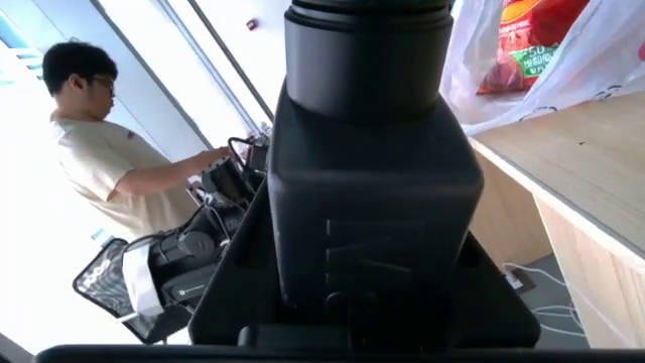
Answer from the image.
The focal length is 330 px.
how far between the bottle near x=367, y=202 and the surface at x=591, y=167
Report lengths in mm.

roughly 291 mm

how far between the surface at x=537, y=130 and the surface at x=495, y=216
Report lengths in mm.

roughly 1065 mm

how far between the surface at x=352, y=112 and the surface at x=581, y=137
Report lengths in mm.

roughly 325 mm

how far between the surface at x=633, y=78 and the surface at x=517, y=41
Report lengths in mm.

roughly 109 mm

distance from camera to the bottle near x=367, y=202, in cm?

Approximately 6 cm.

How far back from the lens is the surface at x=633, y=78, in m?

0.30 m, roughly.

